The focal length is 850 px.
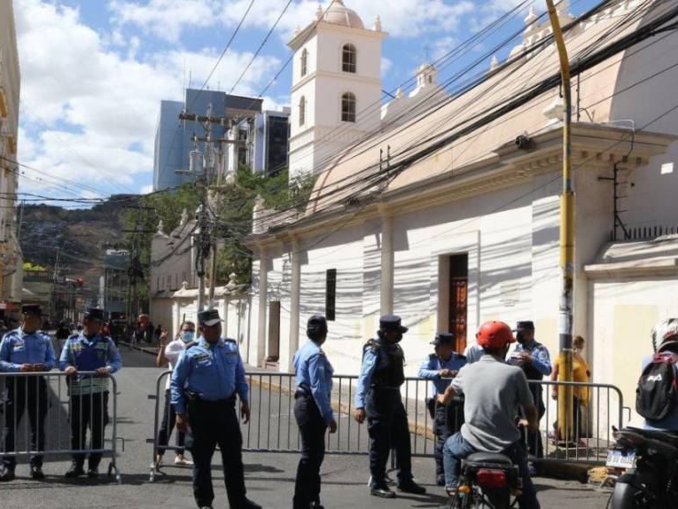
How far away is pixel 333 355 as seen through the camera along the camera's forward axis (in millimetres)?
23410

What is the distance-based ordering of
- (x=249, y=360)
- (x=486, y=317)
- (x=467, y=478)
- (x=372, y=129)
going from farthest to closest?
(x=372, y=129) > (x=249, y=360) > (x=486, y=317) > (x=467, y=478)

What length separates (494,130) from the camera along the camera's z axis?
1704 centimetres

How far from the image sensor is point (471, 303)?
16.0 meters

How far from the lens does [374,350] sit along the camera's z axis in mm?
8137

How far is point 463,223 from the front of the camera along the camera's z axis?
54.2ft

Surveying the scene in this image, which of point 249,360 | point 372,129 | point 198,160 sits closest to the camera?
point 249,360

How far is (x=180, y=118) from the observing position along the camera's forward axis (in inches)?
1394

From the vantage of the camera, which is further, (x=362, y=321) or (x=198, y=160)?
(x=198, y=160)

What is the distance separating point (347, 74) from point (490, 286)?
43.9 m

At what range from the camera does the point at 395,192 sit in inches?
731

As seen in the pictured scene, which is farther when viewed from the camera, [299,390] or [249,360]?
[249,360]

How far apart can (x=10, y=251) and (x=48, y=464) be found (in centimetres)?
4167

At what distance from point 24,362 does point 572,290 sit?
6710 mm

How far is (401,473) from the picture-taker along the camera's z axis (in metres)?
8.50

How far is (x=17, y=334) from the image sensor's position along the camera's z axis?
29.8ft

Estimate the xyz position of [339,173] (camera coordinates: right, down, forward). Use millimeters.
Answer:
(1, -2549, 26783)

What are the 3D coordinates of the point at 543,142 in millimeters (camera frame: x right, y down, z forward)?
(3060, -1676, 12696)

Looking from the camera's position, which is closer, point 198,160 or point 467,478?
point 467,478

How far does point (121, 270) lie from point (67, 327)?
64.2 m

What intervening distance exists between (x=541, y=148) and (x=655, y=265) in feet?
8.59

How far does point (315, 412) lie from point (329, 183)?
20405 mm

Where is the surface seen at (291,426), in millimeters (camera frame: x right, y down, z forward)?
(-708, 2551, 12620)
